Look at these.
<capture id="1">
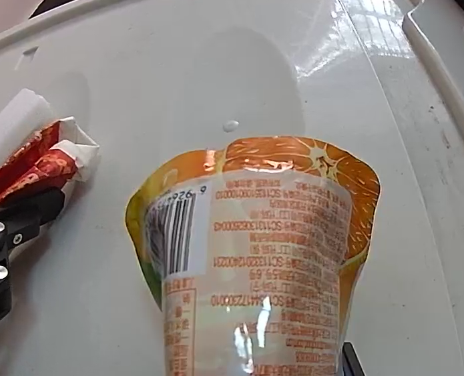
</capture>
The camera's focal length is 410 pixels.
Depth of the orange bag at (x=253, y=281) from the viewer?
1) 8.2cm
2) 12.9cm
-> 1) 8.2cm
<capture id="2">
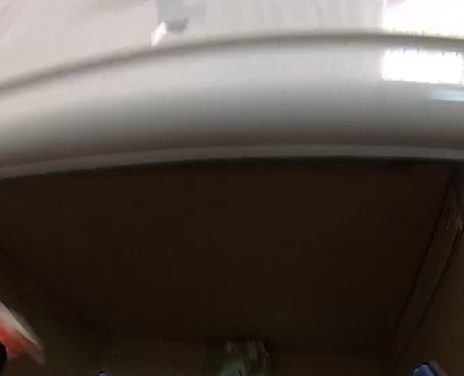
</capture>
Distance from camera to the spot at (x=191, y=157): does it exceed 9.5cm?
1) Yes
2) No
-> 1) Yes
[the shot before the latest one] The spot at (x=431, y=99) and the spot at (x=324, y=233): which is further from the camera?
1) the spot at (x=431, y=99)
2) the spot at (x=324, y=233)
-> 1) the spot at (x=431, y=99)
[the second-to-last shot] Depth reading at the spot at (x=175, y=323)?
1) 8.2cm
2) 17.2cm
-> 1) 8.2cm
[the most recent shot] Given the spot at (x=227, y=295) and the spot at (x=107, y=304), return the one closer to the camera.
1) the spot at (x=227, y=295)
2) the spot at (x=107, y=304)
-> 1) the spot at (x=227, y=295)
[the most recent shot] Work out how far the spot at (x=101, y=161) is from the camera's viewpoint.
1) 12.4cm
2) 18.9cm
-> 2) 18.9cm
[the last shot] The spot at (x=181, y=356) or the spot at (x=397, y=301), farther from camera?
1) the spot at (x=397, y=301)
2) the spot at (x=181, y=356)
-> 2) the spot at (x=181, y=356)
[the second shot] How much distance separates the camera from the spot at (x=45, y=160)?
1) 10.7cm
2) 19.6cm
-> 2) 19.6cm
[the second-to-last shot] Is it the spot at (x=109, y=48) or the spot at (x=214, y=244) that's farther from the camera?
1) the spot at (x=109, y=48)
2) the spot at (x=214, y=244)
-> 1) the spot at (x=109, y=48)
